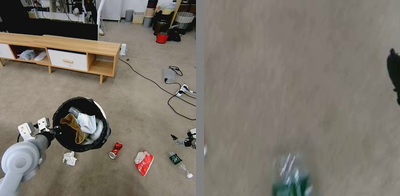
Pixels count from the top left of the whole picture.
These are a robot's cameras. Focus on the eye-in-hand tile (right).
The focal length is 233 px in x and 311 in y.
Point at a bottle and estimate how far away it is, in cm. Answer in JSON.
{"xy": [292, 190], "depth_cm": 30.8}
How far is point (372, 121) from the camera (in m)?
0.425
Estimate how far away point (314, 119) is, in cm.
40.4
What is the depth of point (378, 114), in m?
0.433
